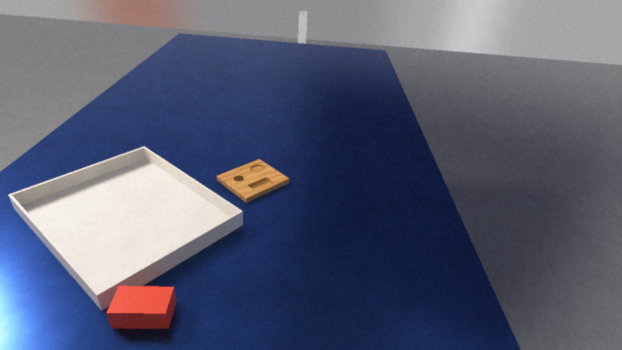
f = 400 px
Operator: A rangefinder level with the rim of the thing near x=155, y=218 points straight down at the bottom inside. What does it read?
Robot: 2.5cm
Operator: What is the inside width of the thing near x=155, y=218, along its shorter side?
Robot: 22.8cm
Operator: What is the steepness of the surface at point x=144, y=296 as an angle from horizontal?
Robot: 0°
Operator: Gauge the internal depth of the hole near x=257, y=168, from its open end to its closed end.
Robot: 0.3cm
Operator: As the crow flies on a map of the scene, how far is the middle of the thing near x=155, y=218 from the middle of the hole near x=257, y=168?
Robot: 24.8cm
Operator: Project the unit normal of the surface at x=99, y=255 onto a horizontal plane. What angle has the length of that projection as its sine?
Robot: 0°
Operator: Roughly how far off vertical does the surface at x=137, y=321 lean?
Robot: 0°
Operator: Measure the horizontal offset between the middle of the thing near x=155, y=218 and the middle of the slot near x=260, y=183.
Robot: 22.9cm
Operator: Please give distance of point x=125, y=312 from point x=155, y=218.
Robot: 20.7cm
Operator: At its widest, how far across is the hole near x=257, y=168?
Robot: 3.0cm
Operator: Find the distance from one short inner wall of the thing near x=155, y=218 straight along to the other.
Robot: 28.3cm
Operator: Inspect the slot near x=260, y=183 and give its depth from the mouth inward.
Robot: 0.7cm
